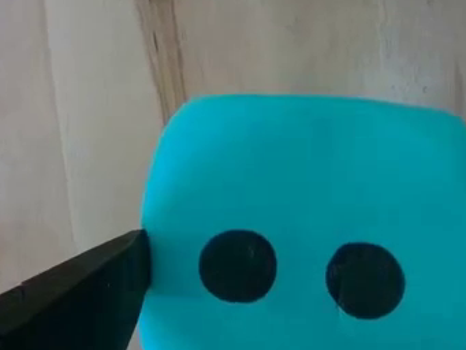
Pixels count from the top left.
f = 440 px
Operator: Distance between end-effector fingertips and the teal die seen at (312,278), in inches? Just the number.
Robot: 0.3
